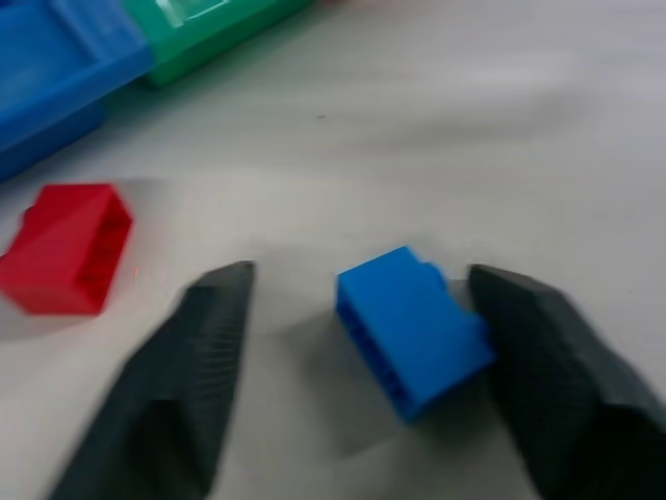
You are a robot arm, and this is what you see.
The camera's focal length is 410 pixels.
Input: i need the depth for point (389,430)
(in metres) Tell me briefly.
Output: 0.090 m, roughly.
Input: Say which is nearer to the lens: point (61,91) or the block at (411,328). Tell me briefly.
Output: The block at (411,328), it seems.
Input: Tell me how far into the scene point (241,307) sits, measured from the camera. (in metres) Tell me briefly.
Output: Roughly 0.096 m from the viewpoint.
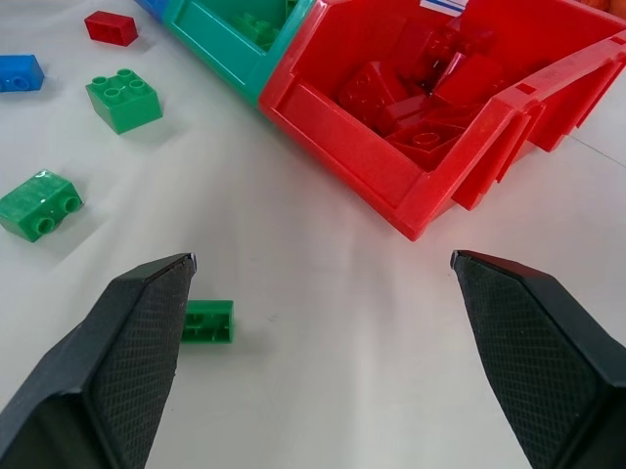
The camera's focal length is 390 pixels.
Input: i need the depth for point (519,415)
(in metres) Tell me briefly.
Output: 0.072 m, roughly.
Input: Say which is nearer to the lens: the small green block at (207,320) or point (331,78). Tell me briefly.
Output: The small green block at (207,320), it seems.
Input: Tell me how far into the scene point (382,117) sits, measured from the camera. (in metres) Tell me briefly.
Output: Roughly 0.232 m from the viewpoint.
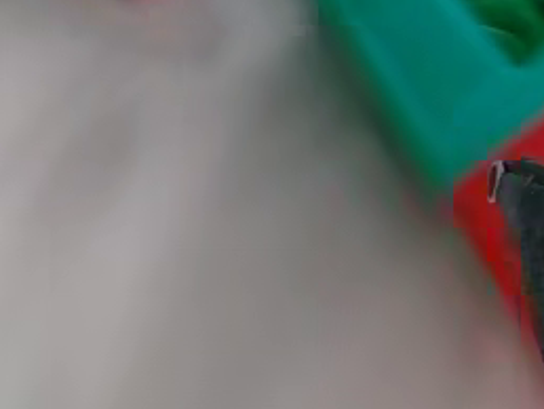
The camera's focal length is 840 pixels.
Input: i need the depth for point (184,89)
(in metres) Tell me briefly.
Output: 0.236 m, roughly.
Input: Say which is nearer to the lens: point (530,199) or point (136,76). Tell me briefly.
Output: Point (530,199), it seems.
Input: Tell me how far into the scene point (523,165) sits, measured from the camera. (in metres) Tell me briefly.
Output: Roughly 0.106 m from the viewpoint.
